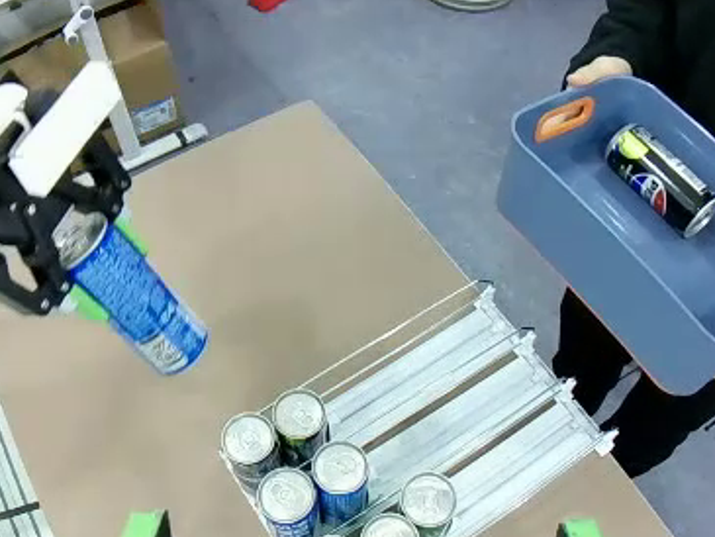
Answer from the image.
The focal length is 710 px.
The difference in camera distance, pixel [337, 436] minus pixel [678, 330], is 10 inches.
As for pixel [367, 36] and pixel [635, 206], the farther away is pixel [367, 36].
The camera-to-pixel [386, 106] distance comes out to 91 inches.
